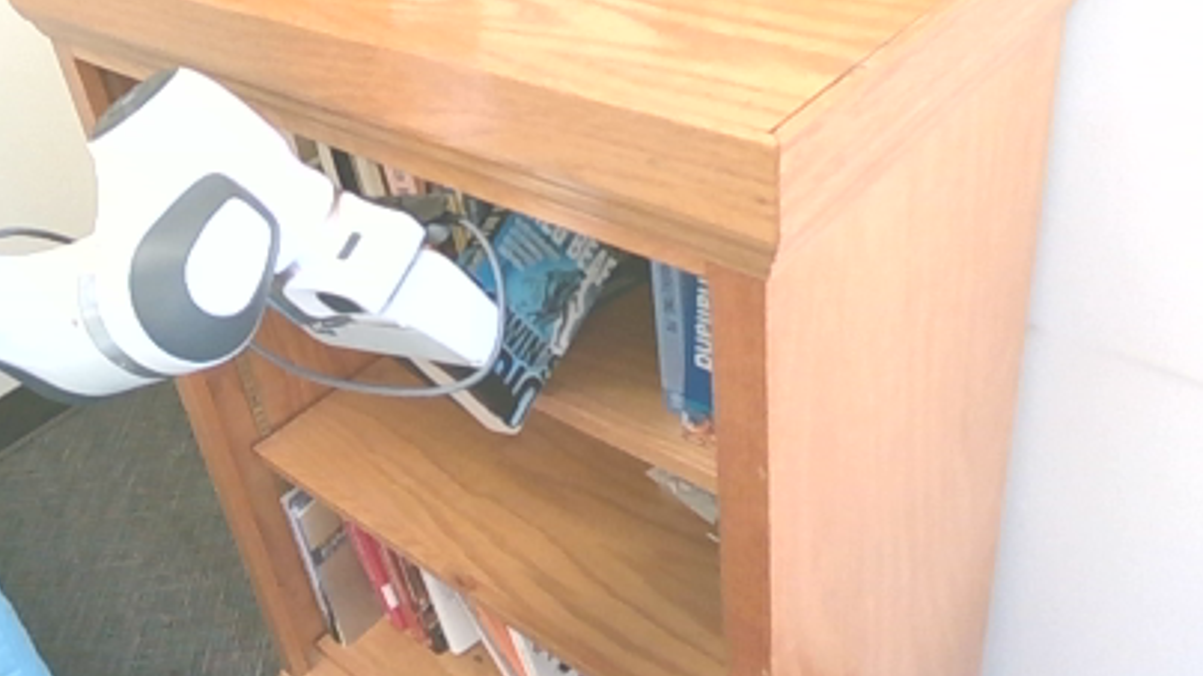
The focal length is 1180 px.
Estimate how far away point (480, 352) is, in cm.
72.6
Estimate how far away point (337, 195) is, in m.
0.738
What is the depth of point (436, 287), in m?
0.713
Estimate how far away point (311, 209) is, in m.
0.718
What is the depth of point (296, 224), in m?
0.711
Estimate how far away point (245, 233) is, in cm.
65.7
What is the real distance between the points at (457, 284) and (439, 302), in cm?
1.7
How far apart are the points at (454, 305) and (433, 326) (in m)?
0.019
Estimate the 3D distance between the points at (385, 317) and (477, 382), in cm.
13.1
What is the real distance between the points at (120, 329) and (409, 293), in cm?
17.0
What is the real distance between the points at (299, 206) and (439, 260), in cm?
9.1
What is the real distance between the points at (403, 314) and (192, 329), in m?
0.132
